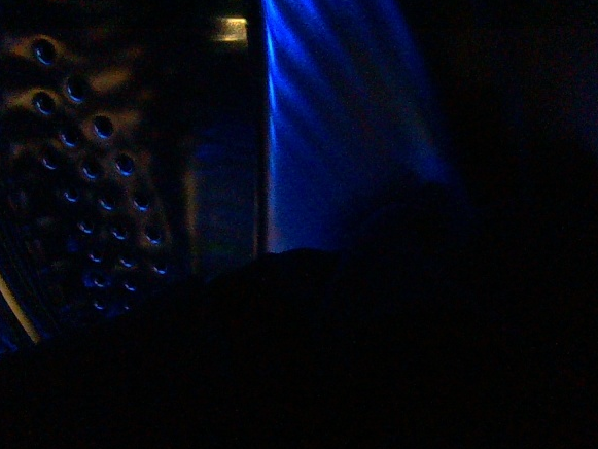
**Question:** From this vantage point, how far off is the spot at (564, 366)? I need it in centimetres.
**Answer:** That's 4.6 cm.

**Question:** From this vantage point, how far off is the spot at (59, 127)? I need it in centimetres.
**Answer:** That's 21.9 cm.

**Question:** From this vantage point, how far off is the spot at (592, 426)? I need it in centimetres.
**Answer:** That's 3.9 cm.

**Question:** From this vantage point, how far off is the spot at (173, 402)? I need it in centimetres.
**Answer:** That's 5.2 cm.

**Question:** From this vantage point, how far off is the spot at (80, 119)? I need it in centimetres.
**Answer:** That's 21.6 cm.

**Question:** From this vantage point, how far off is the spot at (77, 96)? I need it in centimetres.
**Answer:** That's 21.1 cm.

